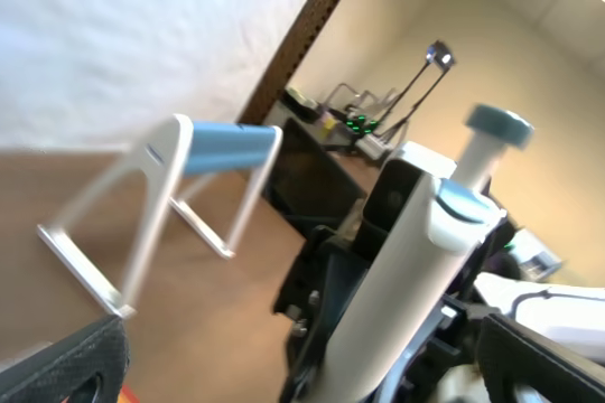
> I want to know how far the blue-grey plunger cap is from the camera.
1) 4 inches 2) 8 inches
1) 4 inches
